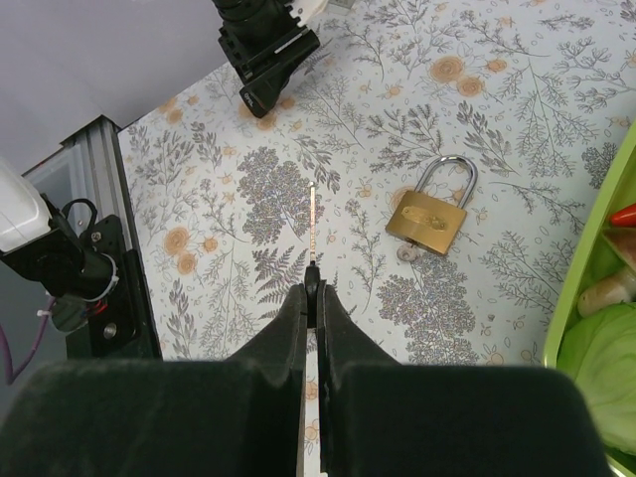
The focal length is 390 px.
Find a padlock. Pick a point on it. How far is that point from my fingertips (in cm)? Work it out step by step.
Where the fingertips would meet: at (314, 293), depth ~ 14.9 cm
Padlock: at (427, 221), depth ~ 39.0 cm
Forward = object depth - fingertip depth = 39.0 - 14.9 = 24.1 cm
Right of the fingertips ~ 11.1 cm
Down from the fingertips ~ -4.1 cm
Straight-line distance = sqrt(forward**2 + right**2 + down**2) = sqrt(24.1**2 + 11.1**2 + (-4.1)**2) = 26.8 cm
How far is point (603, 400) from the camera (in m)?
0.24
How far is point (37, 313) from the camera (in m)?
0.54
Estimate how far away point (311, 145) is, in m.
0.50
